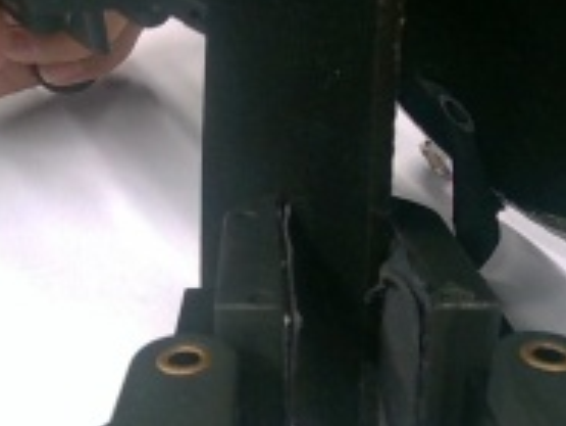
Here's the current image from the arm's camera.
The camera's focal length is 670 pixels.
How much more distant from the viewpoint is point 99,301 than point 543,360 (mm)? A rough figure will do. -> By about 120 mm.
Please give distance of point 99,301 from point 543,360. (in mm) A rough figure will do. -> Around 144 mm.
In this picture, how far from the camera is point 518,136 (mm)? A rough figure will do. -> Point 518,136 sits about 128 mm away.
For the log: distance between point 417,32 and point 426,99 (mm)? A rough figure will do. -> Close to 15 mm.
